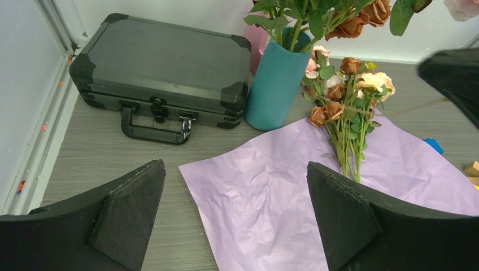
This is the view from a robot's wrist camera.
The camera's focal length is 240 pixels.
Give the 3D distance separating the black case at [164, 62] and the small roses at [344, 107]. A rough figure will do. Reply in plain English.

40 centimetres or so.

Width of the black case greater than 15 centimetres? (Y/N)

Y.

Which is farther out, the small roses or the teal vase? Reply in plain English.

The small roses are further away.

